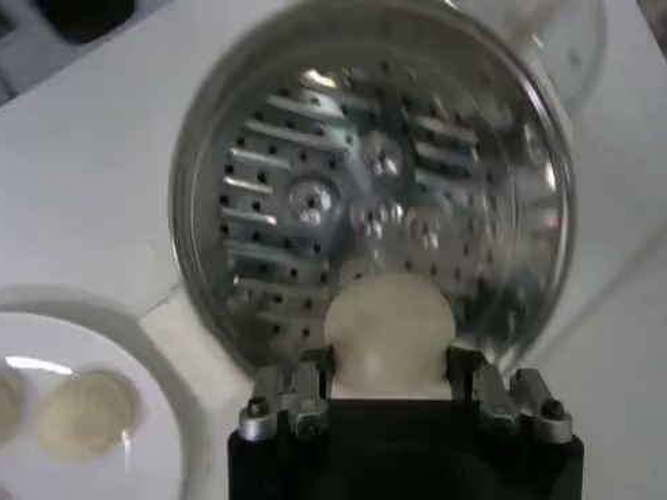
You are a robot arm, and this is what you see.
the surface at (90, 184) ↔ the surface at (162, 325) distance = 0.157 m
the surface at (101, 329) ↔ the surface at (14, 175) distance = 0.167 m
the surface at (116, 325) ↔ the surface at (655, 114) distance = 0.739 m
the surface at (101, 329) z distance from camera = 0.463 m
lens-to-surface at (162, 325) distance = 0.474 m
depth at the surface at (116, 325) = 0.465 m
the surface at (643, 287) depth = 0.606 m
